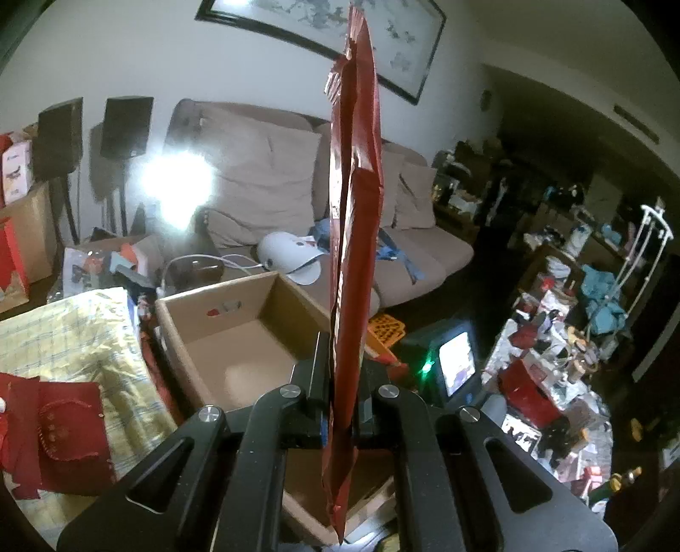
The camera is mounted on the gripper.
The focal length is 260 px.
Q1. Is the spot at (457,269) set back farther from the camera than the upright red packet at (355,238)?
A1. yes

